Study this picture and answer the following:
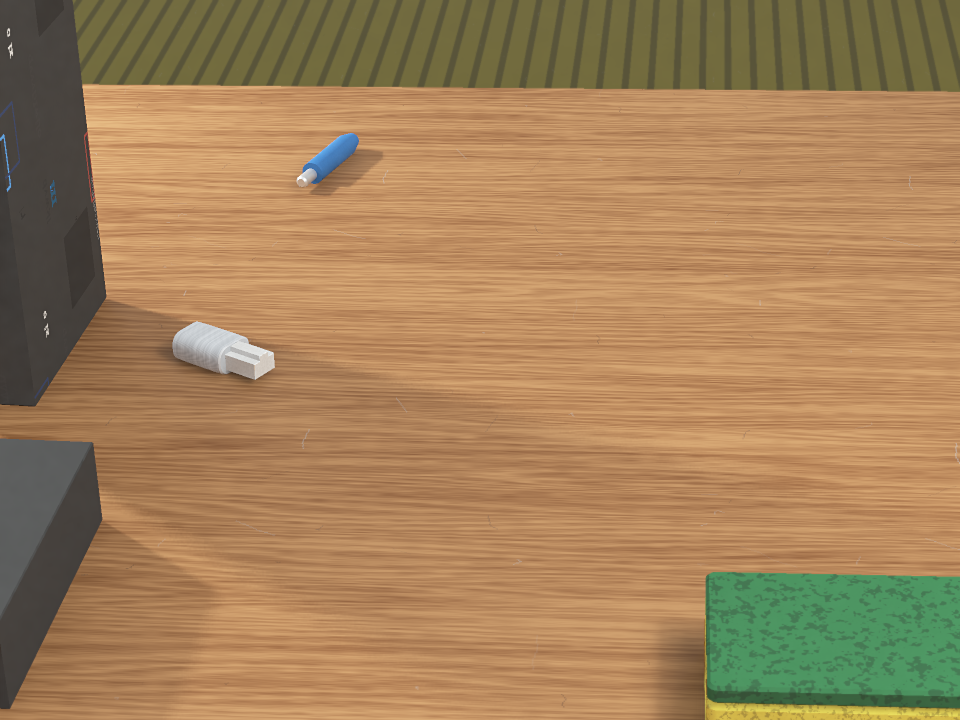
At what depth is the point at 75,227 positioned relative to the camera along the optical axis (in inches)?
36.32

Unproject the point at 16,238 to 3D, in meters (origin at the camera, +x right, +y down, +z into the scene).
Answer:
(-0.168, -0.044, 0.857)

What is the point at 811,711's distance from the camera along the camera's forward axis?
2.224ft

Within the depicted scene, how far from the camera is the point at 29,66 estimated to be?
0.862m

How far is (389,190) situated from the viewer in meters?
1.054

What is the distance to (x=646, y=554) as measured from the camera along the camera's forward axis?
0.788 meters

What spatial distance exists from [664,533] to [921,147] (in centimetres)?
35.0

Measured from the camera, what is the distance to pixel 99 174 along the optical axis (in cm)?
107.8

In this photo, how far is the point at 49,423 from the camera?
87.7 cm

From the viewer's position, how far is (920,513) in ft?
2.645

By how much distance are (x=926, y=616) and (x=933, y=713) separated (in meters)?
0.038

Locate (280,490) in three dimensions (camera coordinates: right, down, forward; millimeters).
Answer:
(-70, 46, 831)

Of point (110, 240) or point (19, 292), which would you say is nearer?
point (19, 292)

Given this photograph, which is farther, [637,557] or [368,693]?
[637,557]

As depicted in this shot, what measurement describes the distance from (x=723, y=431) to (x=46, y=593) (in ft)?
0.835

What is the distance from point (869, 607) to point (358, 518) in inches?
7.51

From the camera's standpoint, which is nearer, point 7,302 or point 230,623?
point 230,623
